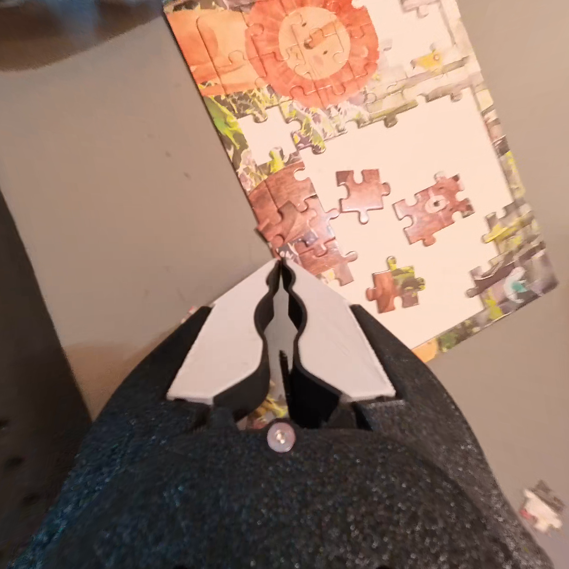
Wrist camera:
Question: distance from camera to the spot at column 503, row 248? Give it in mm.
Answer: 198 mm

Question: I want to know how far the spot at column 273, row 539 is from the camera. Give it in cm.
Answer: 3.9 cm

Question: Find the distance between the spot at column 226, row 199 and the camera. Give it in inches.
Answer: 6.5 in

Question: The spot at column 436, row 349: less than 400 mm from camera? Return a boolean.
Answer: true

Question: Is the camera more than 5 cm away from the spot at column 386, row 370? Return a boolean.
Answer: true

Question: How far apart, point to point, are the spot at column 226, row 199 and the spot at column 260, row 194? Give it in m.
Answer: 0.024 m

